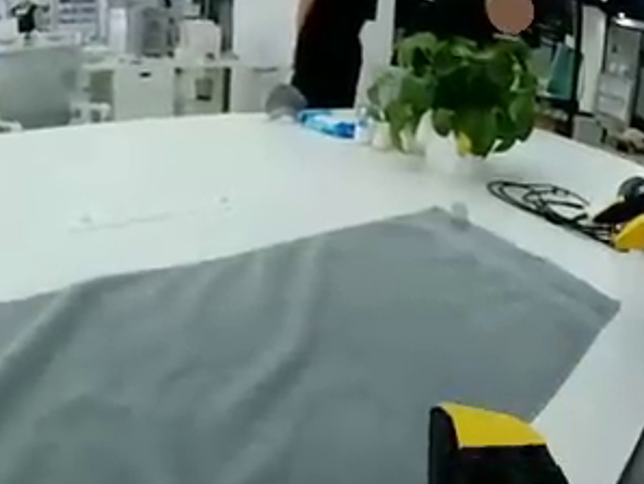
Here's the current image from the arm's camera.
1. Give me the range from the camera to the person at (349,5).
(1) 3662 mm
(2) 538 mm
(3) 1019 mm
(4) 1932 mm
4
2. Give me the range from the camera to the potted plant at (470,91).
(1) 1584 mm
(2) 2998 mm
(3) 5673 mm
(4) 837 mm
4
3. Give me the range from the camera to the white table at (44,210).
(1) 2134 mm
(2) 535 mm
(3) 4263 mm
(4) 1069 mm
2
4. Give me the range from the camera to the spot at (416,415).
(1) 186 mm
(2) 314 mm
2
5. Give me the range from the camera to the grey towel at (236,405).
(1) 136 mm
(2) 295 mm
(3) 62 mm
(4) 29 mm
2
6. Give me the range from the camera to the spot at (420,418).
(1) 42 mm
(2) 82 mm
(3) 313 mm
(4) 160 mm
3
